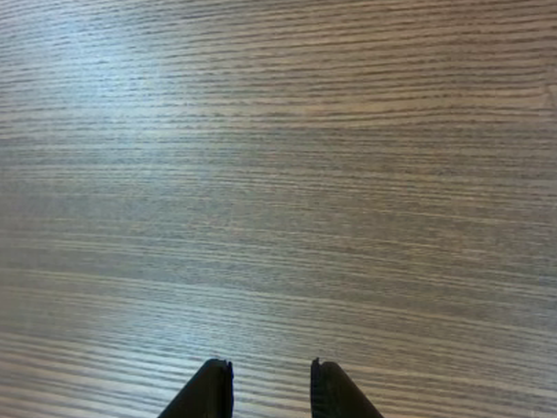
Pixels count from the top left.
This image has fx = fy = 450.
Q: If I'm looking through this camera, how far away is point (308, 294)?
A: That's 223 millimeters.
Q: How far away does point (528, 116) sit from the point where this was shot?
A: The depth is 181 millimeters.
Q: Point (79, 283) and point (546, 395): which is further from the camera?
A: Probably point (79, 283).
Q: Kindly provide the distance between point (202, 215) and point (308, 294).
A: My estimate is 67 millimeters.
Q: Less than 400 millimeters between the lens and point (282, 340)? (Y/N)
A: Y
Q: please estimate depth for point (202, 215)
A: About 230 millimeters.
